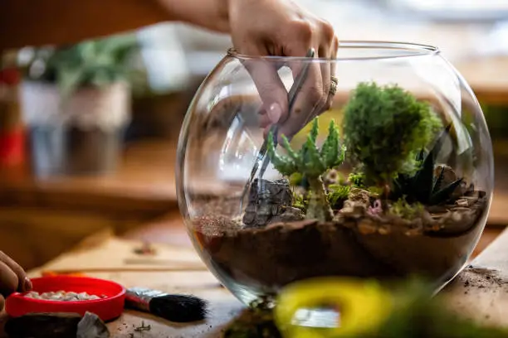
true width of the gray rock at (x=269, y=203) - 3.8 cm
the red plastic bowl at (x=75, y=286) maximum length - 10.0 cm
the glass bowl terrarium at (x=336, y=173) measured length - 24.6 cm
